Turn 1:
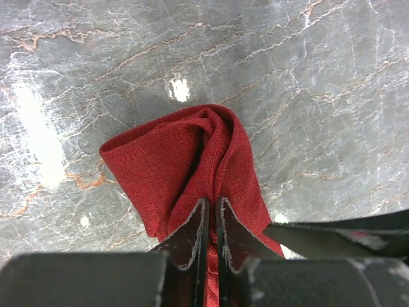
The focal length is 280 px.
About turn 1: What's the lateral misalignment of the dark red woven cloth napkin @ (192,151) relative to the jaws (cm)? 1.2 centimetres to the left
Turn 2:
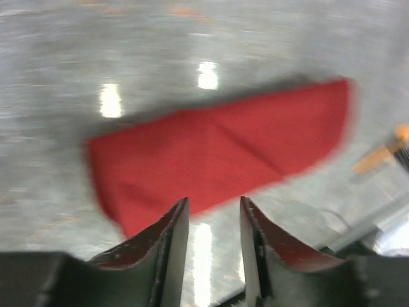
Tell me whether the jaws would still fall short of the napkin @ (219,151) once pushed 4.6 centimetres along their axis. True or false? True
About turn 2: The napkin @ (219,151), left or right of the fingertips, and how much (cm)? 0.4 centimetres to the right
